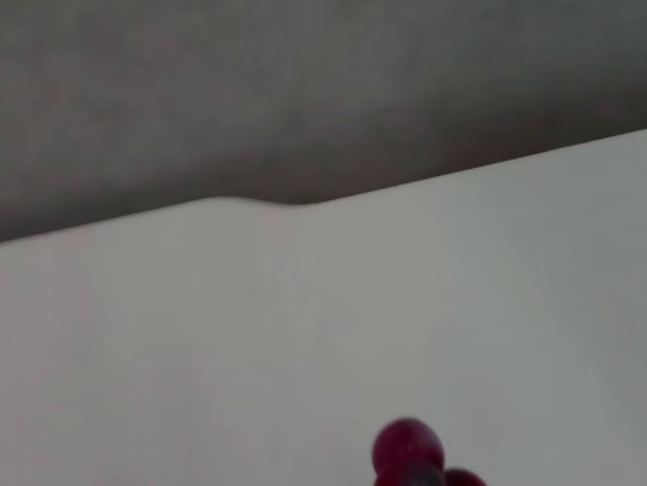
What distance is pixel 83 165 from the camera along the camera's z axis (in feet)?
1.590

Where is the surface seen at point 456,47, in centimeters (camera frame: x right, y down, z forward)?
(7.6, -11.2, 50.0)

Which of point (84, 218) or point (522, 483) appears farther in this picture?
point (84, 218)

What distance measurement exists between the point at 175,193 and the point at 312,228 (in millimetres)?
91

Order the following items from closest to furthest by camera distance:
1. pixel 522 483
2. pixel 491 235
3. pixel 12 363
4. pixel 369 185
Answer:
pixel 522 483 < pixel 12 363 < pixel 491 235 < pixel 369 185

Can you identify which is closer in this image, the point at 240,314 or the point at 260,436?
the point at 260,436

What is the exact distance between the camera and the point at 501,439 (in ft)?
1.265

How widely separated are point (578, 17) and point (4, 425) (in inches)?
14.98

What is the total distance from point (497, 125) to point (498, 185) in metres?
0.059

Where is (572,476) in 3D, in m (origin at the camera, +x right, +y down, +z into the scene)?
(0.106, 0.100, 0.372)

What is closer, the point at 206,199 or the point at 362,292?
the point at 362,292

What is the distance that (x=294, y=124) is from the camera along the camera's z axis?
505 mm

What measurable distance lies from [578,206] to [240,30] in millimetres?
212

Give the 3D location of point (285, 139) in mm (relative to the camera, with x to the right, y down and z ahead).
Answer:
(-22, -61, 512)

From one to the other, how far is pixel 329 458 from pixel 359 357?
0.058 m

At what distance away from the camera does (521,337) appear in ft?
1.404

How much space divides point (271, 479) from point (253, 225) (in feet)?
0.530

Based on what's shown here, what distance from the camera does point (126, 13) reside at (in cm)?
43.0

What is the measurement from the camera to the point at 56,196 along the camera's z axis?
495 mm

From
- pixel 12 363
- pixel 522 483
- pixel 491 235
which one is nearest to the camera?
pixel 522 483

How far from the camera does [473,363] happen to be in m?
0.417

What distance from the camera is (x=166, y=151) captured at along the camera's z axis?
49.4 centimetres

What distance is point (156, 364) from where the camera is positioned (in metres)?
0.420
